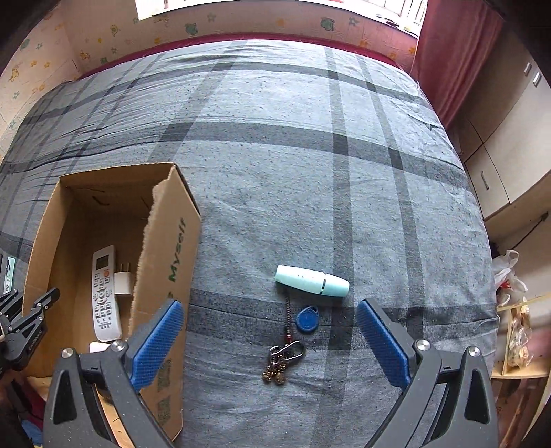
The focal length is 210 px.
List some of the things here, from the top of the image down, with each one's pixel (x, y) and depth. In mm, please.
1. white power adapter: [124, 280], 215 mm
2. white remote control: [106, 316], 196 mm
3. blue bottle cap: [307, 320], 231 mm
4. metal keychain: [279, 358], 213 mm

